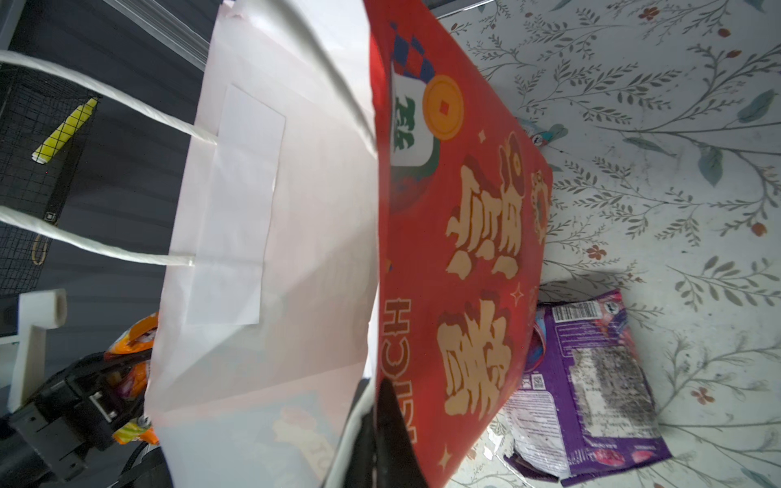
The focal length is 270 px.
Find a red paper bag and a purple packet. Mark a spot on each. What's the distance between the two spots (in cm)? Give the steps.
Red paper bag: pixel (465, 171), depth ≈ 12.1 cm
Purple packet: pixel (581, 412), depth ≈ 22.3 cm
Difference in the image plane ≈ 20.4 cm
Depth difference = 22.3 − 12.1 = 10.2 cm
Distance = √(difference in the image plane² + depth difference²) = √(20.4² + 10.2²) = 22.8 cm
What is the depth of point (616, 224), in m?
0.275
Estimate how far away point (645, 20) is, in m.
0.293
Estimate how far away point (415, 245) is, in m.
0.096
